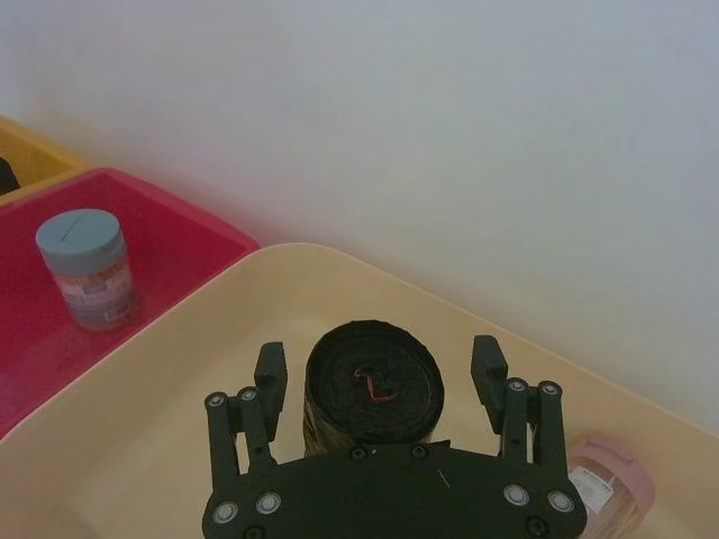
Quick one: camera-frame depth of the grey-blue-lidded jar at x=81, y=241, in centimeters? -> Looks like 28.3 centimeters.
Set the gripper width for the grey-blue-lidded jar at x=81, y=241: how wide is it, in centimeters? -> Somewhere near 4.7 centimeters.
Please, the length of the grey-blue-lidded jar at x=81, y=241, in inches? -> That's around 3.5 inches.
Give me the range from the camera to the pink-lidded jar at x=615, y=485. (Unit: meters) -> Depth: 0.257 meters.
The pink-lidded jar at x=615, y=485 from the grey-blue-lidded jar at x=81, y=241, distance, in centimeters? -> About 36.1 centimeters, straight-line.
